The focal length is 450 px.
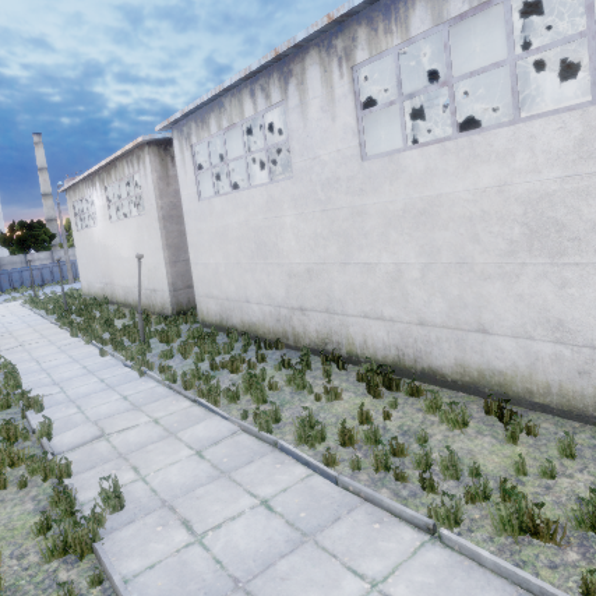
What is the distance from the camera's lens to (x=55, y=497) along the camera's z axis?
675 centimetres

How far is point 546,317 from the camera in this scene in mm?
7764

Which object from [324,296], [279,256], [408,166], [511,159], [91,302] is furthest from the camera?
[91,302]

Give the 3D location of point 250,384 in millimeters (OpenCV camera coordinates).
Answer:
(-1100, 1885, 10200)

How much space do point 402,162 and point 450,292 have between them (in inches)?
110

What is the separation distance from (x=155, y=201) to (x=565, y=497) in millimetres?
17528

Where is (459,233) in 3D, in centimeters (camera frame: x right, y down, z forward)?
(302, -126, 856)

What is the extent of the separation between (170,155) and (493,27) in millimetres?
13261

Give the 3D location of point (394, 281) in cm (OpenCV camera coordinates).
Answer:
(208, -43, 999)

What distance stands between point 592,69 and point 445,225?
10.7ft

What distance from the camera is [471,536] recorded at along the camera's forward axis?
5.53 metres

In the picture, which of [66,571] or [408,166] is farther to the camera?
[408,166]

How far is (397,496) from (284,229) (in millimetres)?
7902

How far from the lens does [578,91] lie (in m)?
20.3

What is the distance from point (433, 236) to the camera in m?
9.00

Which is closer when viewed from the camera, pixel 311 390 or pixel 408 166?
pixel 408 166

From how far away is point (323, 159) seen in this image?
425 inches

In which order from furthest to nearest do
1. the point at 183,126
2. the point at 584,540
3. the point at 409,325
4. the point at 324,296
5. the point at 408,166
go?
the point at 183,126
the point at 324,296
the point at 409,325
the point at 408,166
the point at 584,540

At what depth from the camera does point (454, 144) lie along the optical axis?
27.0 ft

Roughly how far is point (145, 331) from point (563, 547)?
15.3m

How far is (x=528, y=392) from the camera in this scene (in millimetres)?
8316

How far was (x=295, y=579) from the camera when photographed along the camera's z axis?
5126 mm

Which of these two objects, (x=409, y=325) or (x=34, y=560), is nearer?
(x=34, y=560)
